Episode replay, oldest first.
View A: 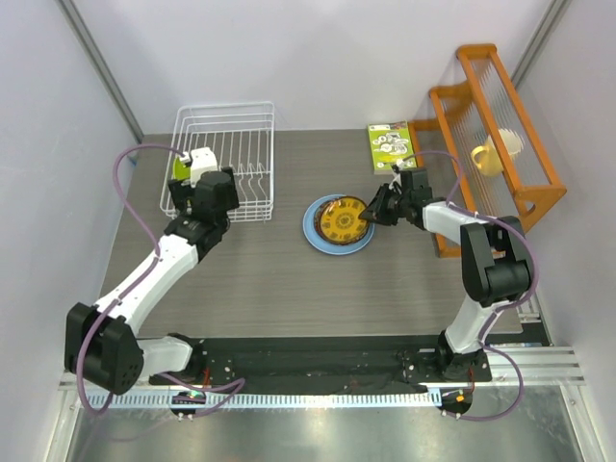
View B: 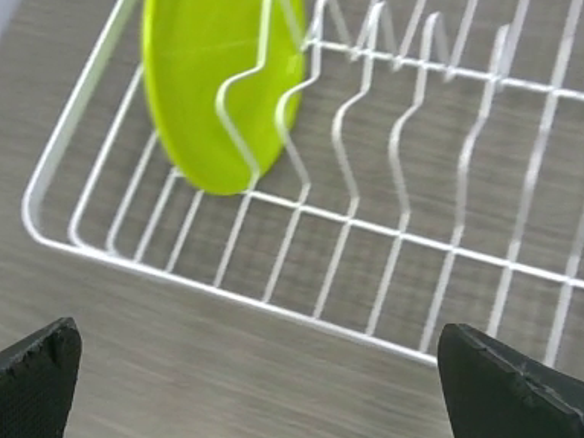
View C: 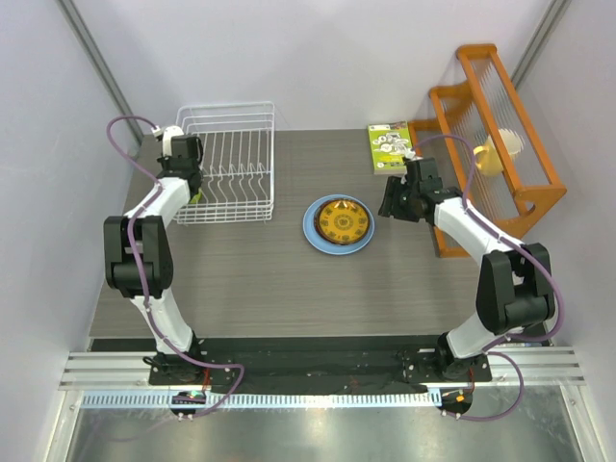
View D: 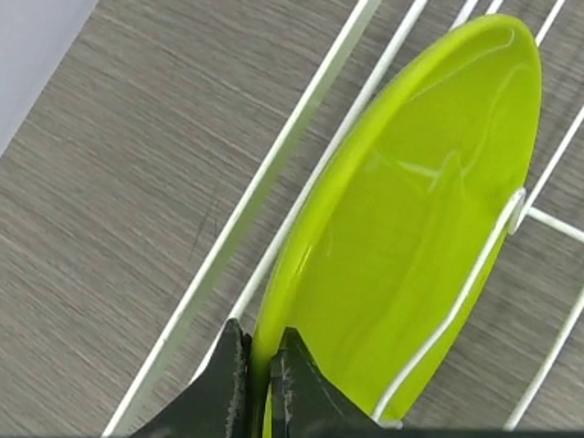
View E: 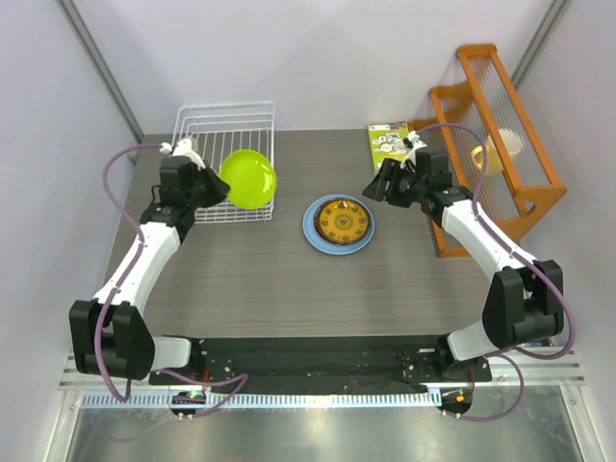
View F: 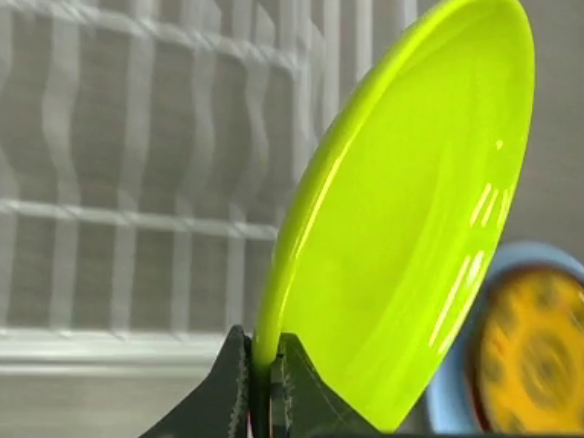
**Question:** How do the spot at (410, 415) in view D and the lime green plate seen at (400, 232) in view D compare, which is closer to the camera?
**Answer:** The lime green plate seen at (400, 232) in view D

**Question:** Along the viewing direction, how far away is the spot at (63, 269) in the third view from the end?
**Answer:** 28.5cm

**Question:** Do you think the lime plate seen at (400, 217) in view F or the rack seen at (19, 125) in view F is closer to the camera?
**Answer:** The lime plate

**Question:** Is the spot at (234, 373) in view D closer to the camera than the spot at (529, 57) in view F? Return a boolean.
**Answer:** True

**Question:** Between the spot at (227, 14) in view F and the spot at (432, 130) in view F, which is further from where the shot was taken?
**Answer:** The spot at (227, 14) in view F

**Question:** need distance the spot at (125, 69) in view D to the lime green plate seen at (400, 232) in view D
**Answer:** 17.9cm

